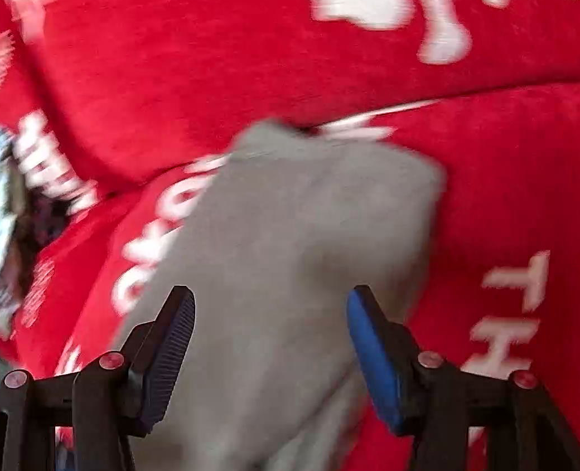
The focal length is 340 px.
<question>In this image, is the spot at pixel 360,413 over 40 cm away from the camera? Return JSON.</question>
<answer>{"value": false}</answer>
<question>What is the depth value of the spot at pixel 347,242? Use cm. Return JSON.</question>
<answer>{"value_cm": 21.1}</answer>
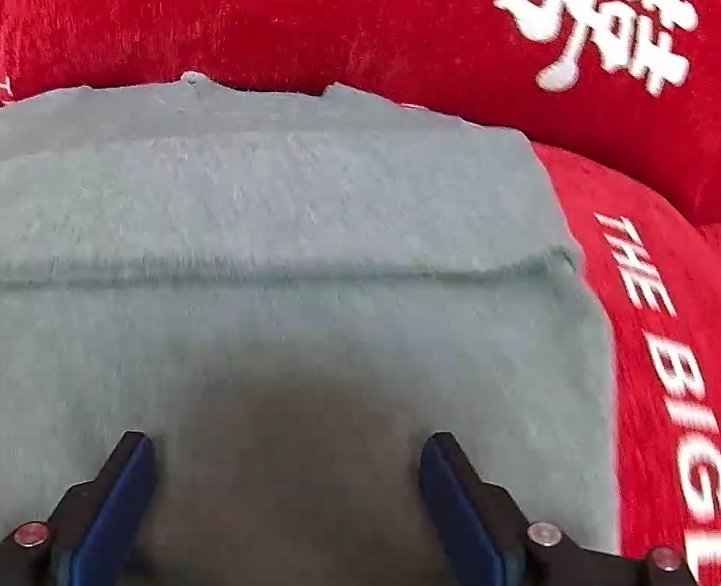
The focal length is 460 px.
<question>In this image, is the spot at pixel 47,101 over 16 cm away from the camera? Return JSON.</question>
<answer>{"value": true}</answer>
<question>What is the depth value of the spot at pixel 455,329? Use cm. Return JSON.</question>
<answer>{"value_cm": 15.5}</answer>
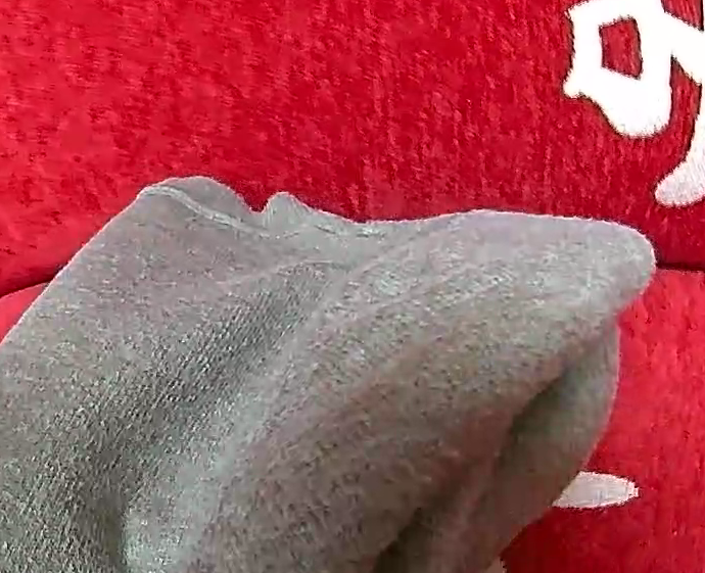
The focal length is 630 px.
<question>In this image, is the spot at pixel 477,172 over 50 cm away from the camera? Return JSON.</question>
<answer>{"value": false}</answer>
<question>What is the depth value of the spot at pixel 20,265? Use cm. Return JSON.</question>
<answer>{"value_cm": 45.0}</answer>
